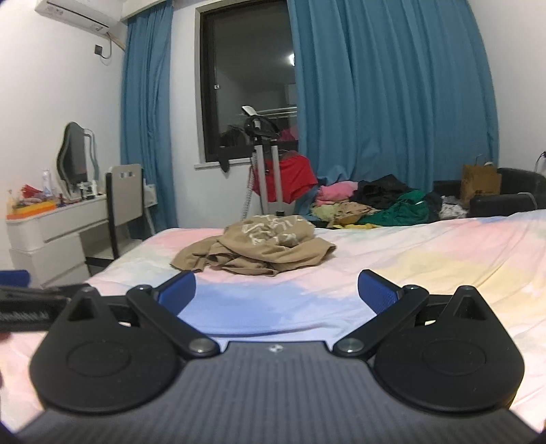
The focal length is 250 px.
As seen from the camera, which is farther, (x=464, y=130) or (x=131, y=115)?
(x=131, y=115)

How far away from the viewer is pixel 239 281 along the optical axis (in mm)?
485

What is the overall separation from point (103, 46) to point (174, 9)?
2.361 feet

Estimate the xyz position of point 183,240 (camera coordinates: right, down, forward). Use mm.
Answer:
(-275, 84, 702)

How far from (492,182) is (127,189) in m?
2.327

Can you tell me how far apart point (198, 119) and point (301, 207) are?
3.544 feet

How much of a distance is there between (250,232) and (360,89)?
1.460m

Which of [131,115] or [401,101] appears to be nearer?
[401,101]

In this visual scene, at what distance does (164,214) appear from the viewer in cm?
193.5

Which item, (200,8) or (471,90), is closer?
(471,90)

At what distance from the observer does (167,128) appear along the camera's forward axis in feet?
6.018

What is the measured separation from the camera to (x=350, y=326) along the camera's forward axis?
32.6 centimetres

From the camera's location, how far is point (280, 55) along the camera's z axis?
1.725 metres

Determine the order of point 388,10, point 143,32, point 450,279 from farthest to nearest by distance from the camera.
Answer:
point 143,32, point 388,10, point 450,279

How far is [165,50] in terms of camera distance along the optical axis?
1657 millimetres

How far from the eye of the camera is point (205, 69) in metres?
1.828

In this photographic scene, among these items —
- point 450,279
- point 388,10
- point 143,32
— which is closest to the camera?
point 450,279

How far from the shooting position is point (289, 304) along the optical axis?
0.393 meters

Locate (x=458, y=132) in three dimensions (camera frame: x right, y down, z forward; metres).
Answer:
(1.351, -0.590, 1.463)

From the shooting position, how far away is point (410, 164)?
1581 millimetres

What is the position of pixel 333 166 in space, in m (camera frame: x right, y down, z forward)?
(0.374, -0.302, 1.653)

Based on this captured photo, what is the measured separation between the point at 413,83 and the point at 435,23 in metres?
0.656

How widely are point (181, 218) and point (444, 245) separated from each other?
1914mm
